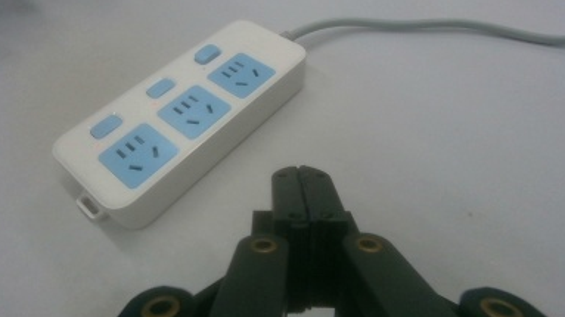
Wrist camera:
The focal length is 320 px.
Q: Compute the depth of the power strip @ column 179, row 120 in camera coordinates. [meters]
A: Maybe 0.192 m.
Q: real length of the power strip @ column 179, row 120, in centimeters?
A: I'd guess 17.6 cm.
